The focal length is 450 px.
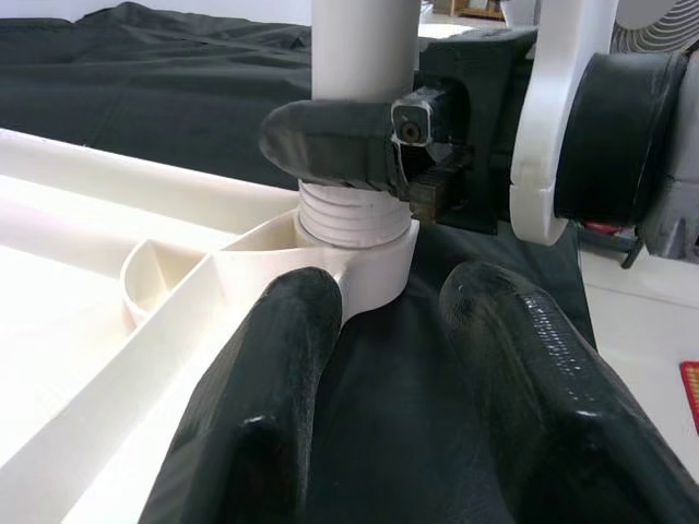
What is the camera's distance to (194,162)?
0.274m

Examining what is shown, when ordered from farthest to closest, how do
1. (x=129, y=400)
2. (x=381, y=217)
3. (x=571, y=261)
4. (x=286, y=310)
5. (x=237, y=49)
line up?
(x=237, y=49), (x=571, y=261), (x=381, y=217), (x=129, y=400), (x=286, y=310)

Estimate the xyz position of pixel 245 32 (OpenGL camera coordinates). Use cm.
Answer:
(-13.3, 28.1, -55.5)

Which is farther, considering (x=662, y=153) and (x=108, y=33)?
(x=108, y=33)

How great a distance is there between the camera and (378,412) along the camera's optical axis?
6.29 inches

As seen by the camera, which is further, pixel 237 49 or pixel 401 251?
pixel 237 49

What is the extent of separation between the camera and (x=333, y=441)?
14.9 centimetres

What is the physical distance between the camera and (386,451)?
0.149 m

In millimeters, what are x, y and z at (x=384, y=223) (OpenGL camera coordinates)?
(12, 14, -172)

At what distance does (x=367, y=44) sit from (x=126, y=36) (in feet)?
1.516

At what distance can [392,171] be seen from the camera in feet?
0.426

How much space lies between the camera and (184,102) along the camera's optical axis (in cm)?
33.5

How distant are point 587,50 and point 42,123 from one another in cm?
32.8

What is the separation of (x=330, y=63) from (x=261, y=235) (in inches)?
2.73

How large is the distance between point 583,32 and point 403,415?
126 mm

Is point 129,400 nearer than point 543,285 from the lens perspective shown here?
Yes

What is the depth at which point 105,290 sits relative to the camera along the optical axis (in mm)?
192

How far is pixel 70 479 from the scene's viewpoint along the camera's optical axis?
115 mm

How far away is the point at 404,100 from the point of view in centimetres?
11.5

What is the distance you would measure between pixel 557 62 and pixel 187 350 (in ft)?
0.451

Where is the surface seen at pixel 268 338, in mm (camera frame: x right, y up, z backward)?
(-12, -11, -66)

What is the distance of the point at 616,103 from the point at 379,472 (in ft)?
0.402

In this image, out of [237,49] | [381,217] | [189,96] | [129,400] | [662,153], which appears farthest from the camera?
[237,49]
